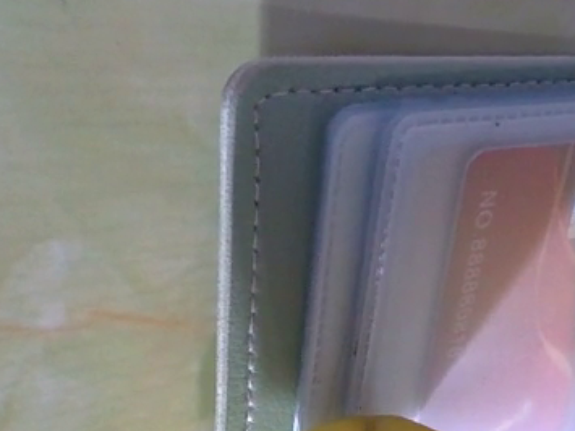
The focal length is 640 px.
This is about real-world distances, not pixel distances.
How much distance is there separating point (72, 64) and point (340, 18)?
0.031 m

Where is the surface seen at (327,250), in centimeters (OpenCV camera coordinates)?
(0.5, 0.4, 8.2)

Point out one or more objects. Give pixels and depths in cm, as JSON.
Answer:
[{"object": "pale green table", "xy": [39, 148], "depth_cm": 7.0}]

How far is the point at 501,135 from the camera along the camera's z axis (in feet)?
0.267

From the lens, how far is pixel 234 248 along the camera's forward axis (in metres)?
0.083

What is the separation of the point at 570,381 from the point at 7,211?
0.311ft

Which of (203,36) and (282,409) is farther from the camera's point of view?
(282,409)

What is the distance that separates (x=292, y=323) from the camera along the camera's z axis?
3.56 inches

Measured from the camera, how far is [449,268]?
0.287ft

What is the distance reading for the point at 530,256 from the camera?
0.093 m

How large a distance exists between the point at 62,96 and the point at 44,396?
0.038 m

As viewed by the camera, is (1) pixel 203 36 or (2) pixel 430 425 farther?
(2) pixel 430 425

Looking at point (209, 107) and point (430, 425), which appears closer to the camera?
point (209, 107)

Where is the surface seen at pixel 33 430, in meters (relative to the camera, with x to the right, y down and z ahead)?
(-0.032, 0.027, 0.084)

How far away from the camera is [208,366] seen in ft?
0.295

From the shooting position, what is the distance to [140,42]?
6.9cm

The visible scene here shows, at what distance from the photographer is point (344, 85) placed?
0.259ft

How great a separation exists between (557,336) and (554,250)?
0.059 ft
